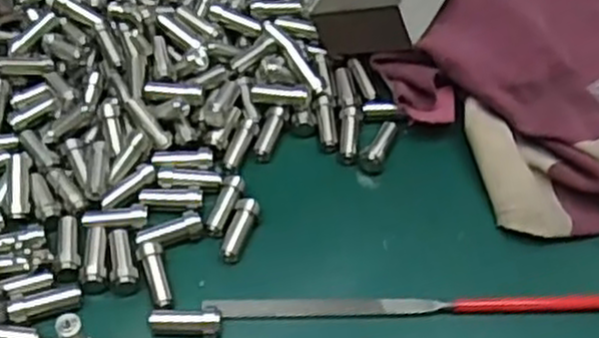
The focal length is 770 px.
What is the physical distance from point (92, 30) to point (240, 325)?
16.1 centimetres

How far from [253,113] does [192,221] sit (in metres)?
0.065

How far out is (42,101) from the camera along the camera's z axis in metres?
0.346

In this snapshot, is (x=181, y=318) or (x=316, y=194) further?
(x=316, y=194)

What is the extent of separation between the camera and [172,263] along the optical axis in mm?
305

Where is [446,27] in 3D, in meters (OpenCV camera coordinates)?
(0.066, -0.064, 0.349)

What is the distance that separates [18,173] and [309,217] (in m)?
0.122

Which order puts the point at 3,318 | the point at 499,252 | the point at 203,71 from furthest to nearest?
the point at 203,71 > the point at 499,252 > the point at 3,318

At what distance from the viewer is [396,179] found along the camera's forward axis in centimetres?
33.9

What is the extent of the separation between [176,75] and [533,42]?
0.530 ft

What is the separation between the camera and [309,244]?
0.317 meters

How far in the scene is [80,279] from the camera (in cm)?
29.2

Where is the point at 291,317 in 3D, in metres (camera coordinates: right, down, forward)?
(-0.003, 0.057, 0.295)

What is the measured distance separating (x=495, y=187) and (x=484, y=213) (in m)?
0.012

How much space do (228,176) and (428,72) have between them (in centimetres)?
9.8

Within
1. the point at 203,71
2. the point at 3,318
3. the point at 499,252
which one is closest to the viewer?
the point at 3,318

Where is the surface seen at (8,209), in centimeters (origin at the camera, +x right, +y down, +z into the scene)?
(-11.9, 1.6, 31.0)

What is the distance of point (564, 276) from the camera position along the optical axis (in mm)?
307

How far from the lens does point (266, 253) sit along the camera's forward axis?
313 mm

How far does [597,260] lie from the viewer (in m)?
0.315

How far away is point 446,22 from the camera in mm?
352

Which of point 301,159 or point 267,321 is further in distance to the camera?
point 301,159
